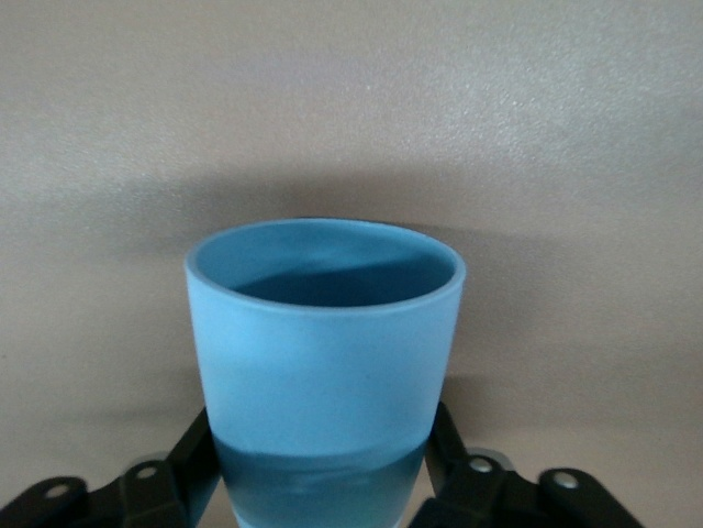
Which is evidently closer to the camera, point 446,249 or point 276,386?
point 276,386

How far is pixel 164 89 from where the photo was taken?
15.0cm

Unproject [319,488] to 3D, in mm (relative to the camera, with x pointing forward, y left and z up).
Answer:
(119, 10, -63)

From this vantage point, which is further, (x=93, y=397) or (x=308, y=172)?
(x=93, y=397)

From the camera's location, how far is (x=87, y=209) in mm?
165

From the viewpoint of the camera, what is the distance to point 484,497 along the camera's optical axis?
3.82 inches

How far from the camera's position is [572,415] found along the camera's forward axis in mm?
162

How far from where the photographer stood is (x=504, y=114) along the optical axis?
5.48 inches

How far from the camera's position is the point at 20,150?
0.530 feet

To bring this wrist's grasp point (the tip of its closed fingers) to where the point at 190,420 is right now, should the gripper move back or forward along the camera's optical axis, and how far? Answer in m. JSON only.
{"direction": "forward", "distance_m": 0.020}

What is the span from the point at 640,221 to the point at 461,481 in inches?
4.14

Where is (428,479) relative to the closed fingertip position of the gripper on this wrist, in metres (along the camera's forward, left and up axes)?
(0.020, -0.043, -0.033)

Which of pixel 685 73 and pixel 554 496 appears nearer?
pixel 554 496

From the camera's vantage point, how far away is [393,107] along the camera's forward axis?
0.468ft

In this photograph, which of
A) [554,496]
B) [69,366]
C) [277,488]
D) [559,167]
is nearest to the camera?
[554,496]

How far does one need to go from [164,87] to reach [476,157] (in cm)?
11.2

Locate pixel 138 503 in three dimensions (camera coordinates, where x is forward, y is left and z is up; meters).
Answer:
(0.097, 0.050, -0.055)

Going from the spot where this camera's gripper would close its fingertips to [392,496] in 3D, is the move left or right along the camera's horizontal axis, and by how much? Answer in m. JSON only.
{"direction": "right", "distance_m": 0.023}

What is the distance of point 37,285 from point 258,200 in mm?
104

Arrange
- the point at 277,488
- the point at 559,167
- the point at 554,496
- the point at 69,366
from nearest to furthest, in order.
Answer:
the point at 554,496, the point at 277,488, the point at 559,167, the point at 69,366

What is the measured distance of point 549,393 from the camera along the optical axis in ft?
0.529

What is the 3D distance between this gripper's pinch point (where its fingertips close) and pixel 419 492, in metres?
0.061

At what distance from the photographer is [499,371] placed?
161mm

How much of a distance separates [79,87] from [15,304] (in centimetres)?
9.6

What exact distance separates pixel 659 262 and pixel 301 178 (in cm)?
12.8

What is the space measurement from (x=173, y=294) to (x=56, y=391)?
0.253ft

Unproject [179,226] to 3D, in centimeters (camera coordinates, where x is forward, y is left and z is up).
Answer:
(16.2, 6.7, 1.5)
